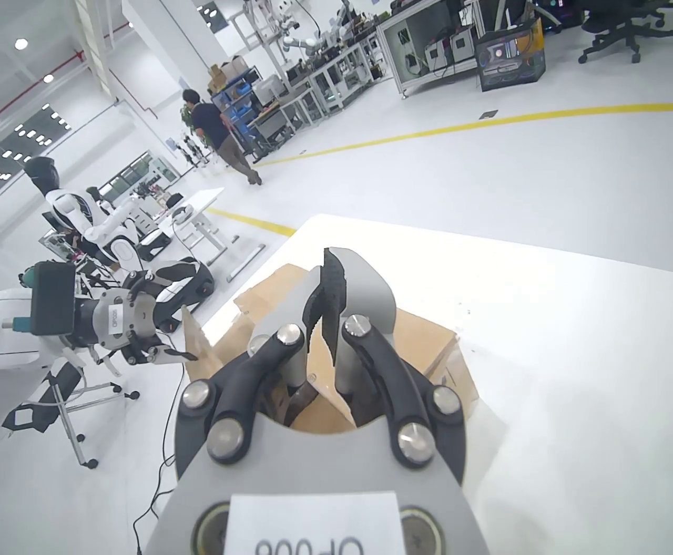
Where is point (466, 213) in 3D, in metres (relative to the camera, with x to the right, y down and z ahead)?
(0.787, -0.321, 1.395)

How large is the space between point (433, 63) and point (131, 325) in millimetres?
3680

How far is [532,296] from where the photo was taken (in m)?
0.357

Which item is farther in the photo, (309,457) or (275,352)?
(275,352)

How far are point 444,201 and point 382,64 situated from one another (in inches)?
190.98

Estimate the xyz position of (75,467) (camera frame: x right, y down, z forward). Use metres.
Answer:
(-1.752, 1.376, 1.578)

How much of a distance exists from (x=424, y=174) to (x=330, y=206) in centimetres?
83.6

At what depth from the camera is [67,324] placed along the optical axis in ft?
0.734

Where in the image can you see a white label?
(315, 520)

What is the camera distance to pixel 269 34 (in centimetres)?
460.2

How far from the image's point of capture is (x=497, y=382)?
0.314 meters

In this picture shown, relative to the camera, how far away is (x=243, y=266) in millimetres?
2308

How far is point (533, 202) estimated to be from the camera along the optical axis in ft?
3.953

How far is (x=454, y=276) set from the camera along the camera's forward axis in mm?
449

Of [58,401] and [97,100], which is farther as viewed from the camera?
[97,100]

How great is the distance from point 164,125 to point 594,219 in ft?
24.984

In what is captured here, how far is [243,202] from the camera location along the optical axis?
12.186 feet
